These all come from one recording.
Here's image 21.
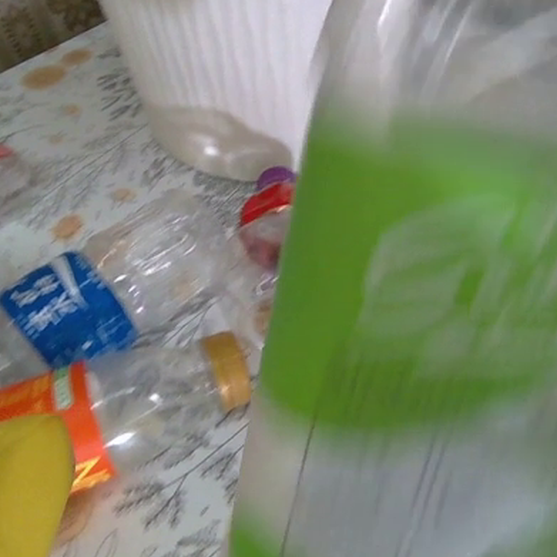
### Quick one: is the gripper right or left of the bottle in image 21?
right

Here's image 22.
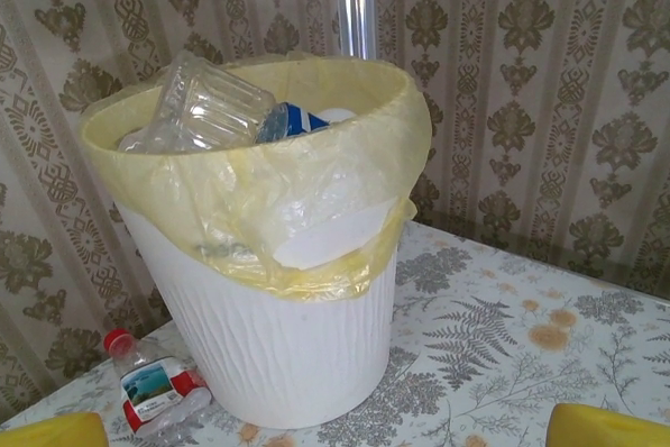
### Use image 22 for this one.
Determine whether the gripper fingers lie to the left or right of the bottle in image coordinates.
right

